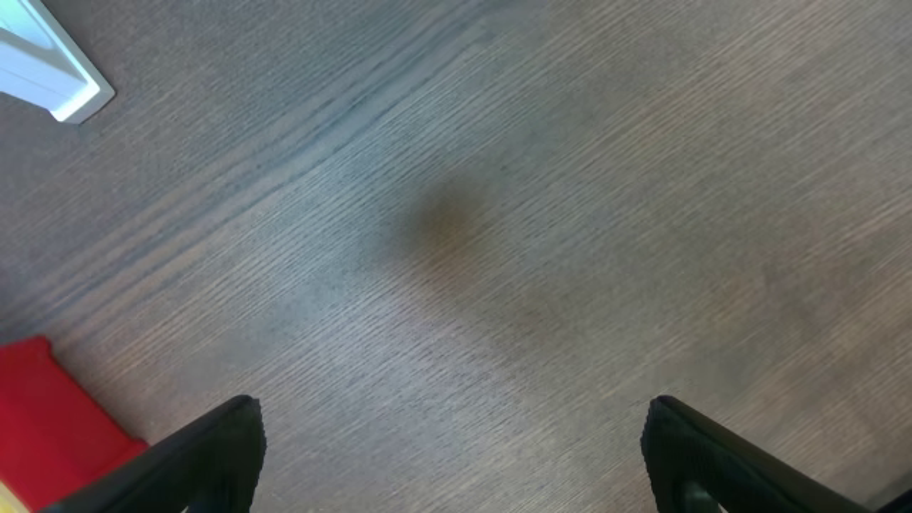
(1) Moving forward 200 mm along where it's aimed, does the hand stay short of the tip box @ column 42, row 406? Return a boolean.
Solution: false
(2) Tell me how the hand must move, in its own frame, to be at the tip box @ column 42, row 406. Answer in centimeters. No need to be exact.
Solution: Shift 19 cm to the left, 9 cm down and 8 cm forward.
